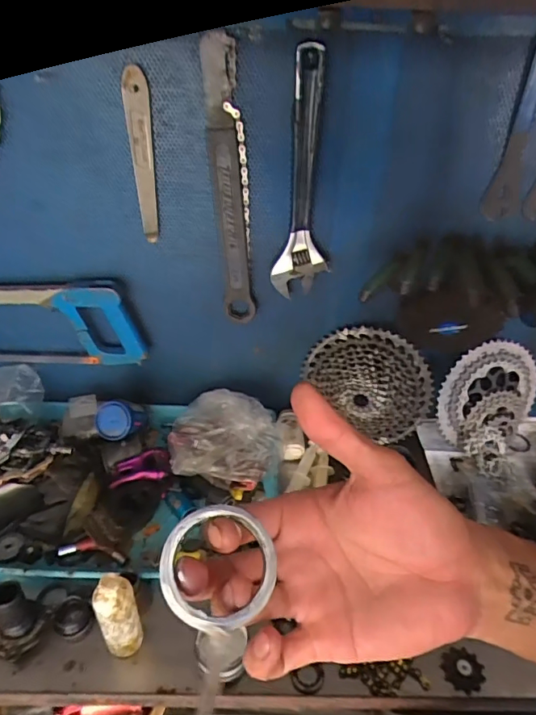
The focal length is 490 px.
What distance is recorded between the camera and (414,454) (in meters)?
0.74

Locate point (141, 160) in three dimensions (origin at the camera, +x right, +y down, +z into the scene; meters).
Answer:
(-0.144, -0.225, 0.556)

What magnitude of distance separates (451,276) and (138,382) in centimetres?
48.5

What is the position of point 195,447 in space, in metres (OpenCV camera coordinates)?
(-0.100, 0.125, 0.677)

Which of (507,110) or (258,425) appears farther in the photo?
(258,425)

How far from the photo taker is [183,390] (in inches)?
31.11

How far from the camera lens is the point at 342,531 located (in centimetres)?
26.3

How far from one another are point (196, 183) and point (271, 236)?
0.11 metres

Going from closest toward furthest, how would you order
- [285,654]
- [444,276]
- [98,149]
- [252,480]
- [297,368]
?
[285,654] < [98,149] < [444,276] < [252,480] < [297,368]

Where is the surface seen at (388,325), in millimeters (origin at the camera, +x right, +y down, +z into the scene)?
(176, -47, 711)

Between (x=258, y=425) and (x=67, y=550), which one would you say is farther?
(x=258, y=425)

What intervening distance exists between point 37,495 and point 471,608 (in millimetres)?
593

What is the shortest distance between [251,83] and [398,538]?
0.48m

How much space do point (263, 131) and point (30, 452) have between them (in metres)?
0.52

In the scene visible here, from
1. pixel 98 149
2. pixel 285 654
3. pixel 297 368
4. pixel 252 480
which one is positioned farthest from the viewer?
pixel 297 368

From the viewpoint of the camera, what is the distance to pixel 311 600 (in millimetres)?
254

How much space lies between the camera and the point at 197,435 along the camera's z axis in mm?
693

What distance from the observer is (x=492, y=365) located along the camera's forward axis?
72.6cm

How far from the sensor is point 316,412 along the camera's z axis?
253mm

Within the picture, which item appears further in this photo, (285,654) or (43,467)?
(43,467)

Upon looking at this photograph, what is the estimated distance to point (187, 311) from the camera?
69.5cm

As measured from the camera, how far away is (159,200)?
599 mm

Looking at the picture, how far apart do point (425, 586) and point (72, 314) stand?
1.891 ft
